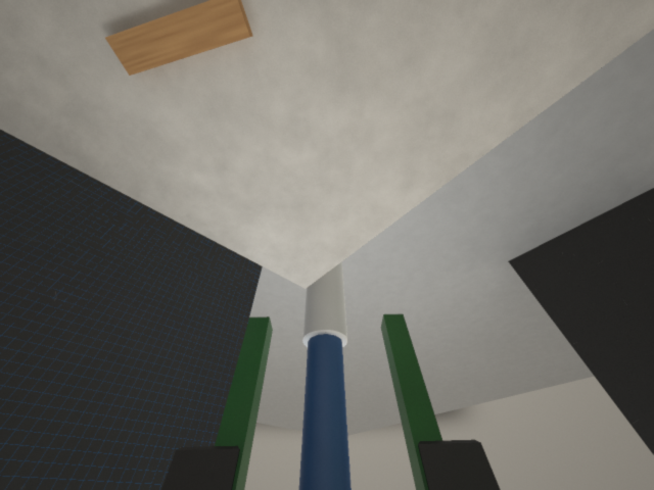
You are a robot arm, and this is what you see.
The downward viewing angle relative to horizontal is 48 deg.
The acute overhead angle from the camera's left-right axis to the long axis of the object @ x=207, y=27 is 13 deg.
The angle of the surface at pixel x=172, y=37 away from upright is 90 deg.
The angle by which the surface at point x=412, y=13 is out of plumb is 90 deg.
